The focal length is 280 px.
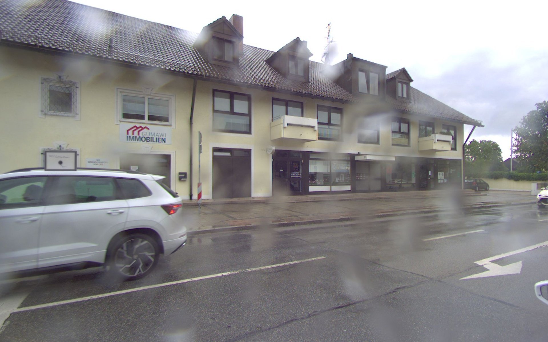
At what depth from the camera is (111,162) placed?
1236cm

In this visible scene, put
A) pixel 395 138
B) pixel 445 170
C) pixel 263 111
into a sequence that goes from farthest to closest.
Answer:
pixel 445 170
pixel 395 138
pixel 263 111

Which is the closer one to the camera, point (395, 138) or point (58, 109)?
point (58, 109)

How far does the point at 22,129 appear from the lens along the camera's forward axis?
1089cm

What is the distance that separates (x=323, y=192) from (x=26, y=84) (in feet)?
49.5

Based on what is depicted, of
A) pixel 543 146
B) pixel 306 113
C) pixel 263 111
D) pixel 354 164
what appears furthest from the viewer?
pixel 543 146

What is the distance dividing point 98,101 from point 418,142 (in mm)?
21804

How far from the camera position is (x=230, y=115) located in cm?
1520

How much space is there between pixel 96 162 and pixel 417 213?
1382 centimetres

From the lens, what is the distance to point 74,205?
12.5 feet

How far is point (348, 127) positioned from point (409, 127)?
258 inches

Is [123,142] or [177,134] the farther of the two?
[177,134]

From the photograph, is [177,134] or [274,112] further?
[274,112]

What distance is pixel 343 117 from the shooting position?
747 inches

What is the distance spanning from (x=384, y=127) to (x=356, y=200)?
7.82m

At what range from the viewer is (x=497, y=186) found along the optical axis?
33.8 metres

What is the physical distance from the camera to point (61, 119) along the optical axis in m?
11.5

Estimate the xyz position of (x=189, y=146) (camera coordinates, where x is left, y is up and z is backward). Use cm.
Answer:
(428, 128, -1387)

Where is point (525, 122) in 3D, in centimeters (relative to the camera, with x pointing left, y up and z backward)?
(-3263, 636, -3672)

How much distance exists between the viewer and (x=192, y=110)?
46.1 ft

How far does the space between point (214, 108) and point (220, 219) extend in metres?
6.35

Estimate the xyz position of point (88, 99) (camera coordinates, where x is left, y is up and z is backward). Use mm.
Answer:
(7958, 2996, -11916)

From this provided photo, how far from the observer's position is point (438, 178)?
24.2 metres
